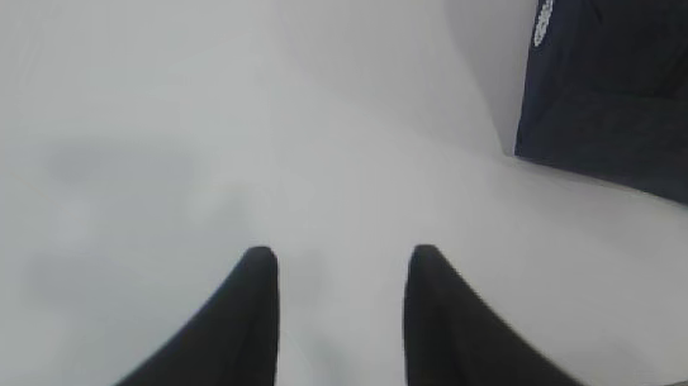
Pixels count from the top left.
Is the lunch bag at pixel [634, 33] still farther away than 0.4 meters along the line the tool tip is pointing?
No.

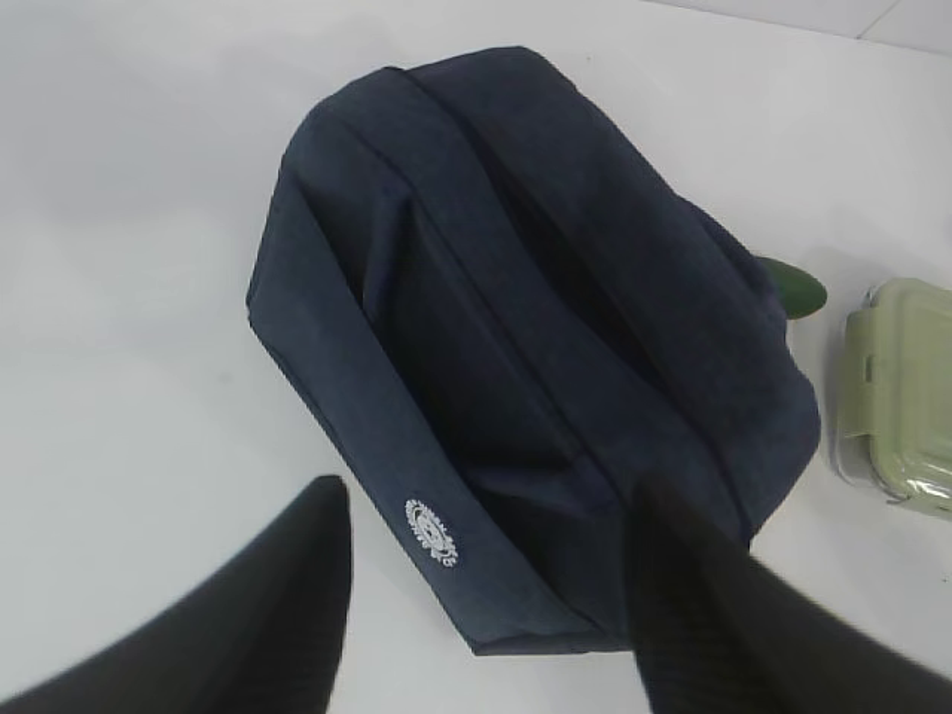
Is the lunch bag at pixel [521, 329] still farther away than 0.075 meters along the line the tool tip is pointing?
Yes.

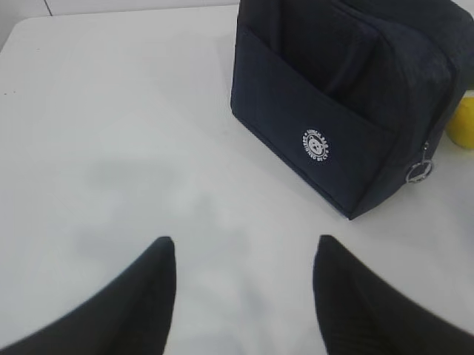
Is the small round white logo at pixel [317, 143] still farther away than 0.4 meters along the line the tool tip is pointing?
No.

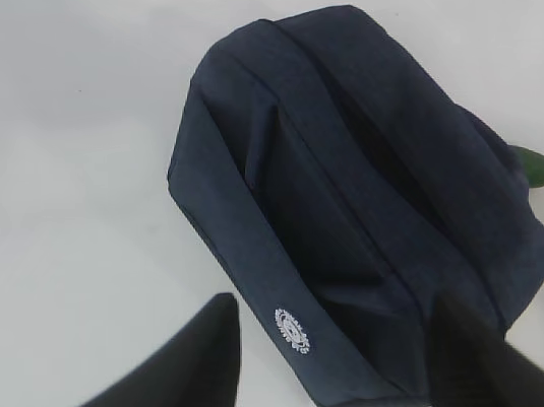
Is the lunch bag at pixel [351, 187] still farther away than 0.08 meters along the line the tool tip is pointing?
Yes.

